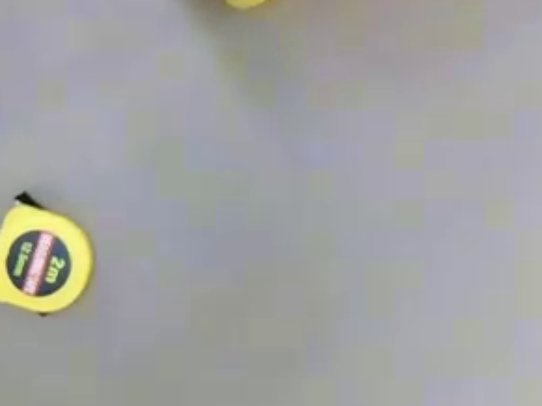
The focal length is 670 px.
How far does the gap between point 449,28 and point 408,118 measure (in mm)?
67

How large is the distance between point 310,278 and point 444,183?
0.104 m

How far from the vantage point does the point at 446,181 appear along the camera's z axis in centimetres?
41.8

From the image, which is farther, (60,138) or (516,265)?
(516,265)

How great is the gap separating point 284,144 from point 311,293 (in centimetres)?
9.2

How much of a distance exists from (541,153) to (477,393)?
162mm

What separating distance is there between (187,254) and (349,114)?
0.427ft

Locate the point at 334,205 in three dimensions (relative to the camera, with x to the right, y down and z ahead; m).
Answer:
(0.039, 0.001, 0.411)

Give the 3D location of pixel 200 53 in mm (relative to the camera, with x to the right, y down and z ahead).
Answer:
(-41, -92, 404)

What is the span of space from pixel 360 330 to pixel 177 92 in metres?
0.183

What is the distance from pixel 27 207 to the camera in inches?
14.71

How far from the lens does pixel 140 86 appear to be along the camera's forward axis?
400 mm

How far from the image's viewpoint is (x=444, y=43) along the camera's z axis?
0.418 m

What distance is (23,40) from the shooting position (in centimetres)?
39.4

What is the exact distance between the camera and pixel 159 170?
401 millimetres

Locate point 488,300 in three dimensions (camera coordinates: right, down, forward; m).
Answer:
(0.142, 0.060, 0.420)

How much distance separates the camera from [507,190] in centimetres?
42.2

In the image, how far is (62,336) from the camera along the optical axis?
1.293 feet

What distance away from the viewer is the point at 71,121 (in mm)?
396
